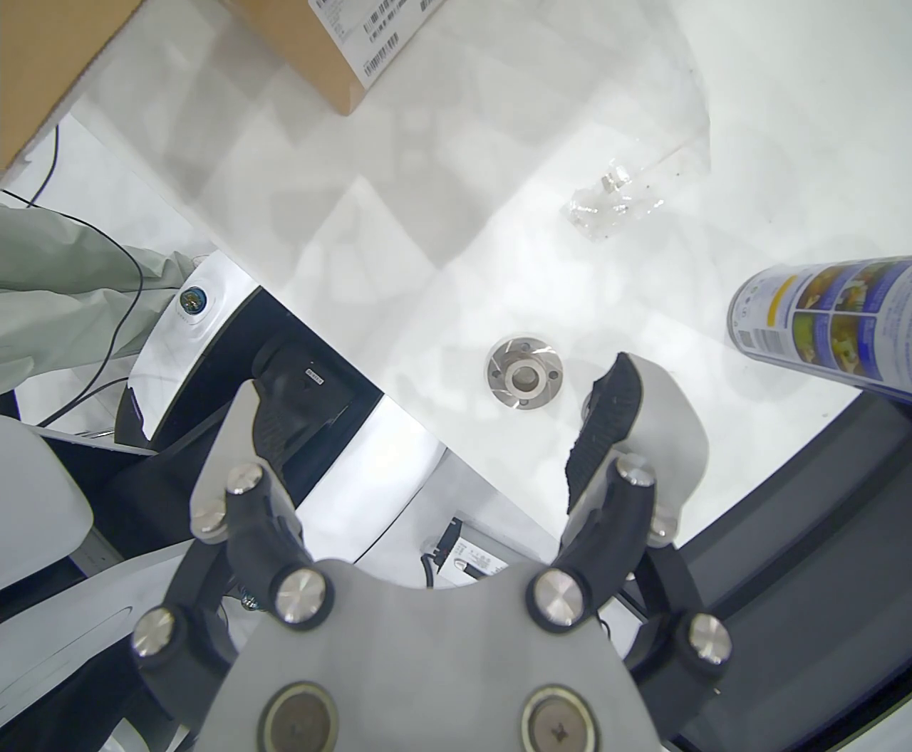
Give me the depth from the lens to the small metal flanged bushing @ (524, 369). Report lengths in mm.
251 millimetres.
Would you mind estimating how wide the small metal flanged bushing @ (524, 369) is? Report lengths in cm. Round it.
Approximately 6 centimetres.
